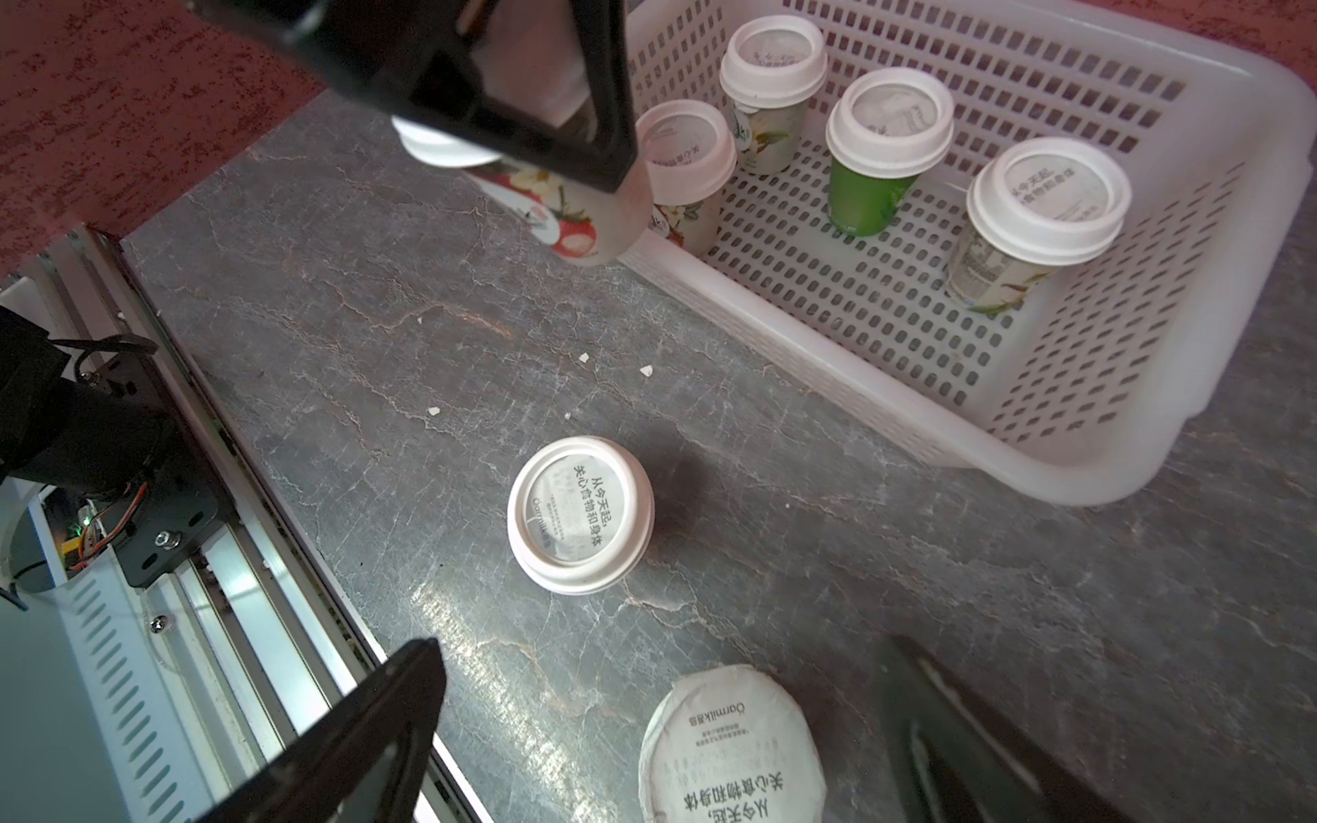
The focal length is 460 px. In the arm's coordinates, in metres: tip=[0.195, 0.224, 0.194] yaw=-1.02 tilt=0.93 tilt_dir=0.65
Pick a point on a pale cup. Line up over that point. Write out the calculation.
Pale cup: at (774, 62)
Going straight down, the gripper lands at: (697, 654)
Gap right in the image: about 0.070 m
Gap up in the image: about 0.344 m
Image right, in the arm's axes = (cos(yaw), sin(yaw)) = (cos(-1.02), sin(-1.02)) = (0.523, -0.852)
Image up, in the arm's axes = (-sin(yaw), cos(yaw)) = (0.852, 0.523)
Move = gap right * image right + gap up * image up = 0.070 * (0.523, -0.852) + 0.344 * (0.852, 0.523) = (0.330, 0.120) m
Goal = tip + move = (0.195, 0.224) + (0.330, 0.120) = (0.525, 0.344) m
Length of the move = sqrt(0.330^2 + 0.120^2) = 0.351 m
Lined up already (within 0.02 m)? 0.351 >= 0.02, so no
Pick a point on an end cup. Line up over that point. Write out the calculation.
End cup: at (1048, 199)
Going straight down, the gripper lands at: (697, 654)
Gap right in the image: about 0.204 m
Gap up in the image: about 0.210 m
Image right, in the arm's axes = (cos(yaw), sin(yaw)) = (cos(-1.02), sin(-1.02)) = (0.523, -0.852)
Image up, in the arm's axes = (-sin(yaw), cos(yaw)) = (0.852, 0.523)
Move = gap right * image right + gap up * image up = 0.204 * (0.523, -0.852) + 0.210 * (0.852, 0.523) = (0.286, -0.064) m
Goal = tip + move = (0.195, 0.224) + (0.286, -0.064) = (0.481, 0.160) m
Length of the move = sqrt(0.286^2 + (-0.064)^2) = 0.293 m
Lined up already (within 0.02 m)? 0.293 >= 0.02, so no
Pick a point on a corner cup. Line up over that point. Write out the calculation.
Corner cup: at (689, 153)
Going straight down, the gripper lands at: (697, 654)
Gap right in the image: about 0.009 m
Gap up in the image: about 0.276 m
Image right, in the arm's axes = (cos(yaw), sin(yaw)) = (cos(-1.02), sin(-1.02)) = (0.523, -0.852)
Image up, in the arm's axes = (-sin(yaw), cos(yaw)) = (0.852, 0.523)
Move = gap right * image right + gap up * image up = 0.009 * (0.523, -0.852) + 0.276 * (0.852, 0.523) = (0.240, 0.137) m
Goal = tip + move = (0.195, 0.224) + (0.240, 0.137) = (0.435, 0.361) m
Length of the move = sqrt(0.240^2 + 0.137^2) = 0.276 m
Lined up already (within 0.02 m)? 0.276 >= 0.02, so no
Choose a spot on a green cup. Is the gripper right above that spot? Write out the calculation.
Green cup: at (890, 122)
Going straight down, the gripper lands at: (697, 654)
Gap right in the image: about 0.134 m
Gap up in the image: about 0.277 m
Image right, in the arm's axes = (cos(yaw), sin(yaw)) = (cos(-1.02), sin(-1.02)) = (0.523, -0.852)
Image up, in the arm's axes = (-sin(yaw), cos(yaw)) = (0.852, 0.523)
Move = gap right * image right + gap up * image up = 0.134 * (0.523, -0.852) + 0.277 * (0.852, 0.523) = (0.306, 0.031) m
Goal = tip + move = (0.195, 0.224) + (0.306, 0.031) = (0.501, 0.255) m
Length of the move = sqrt(0.306^2 + 0.031^2) = 0.308 m
Lined up (within 0.02 m)? 0.308 >= 0.02, so no
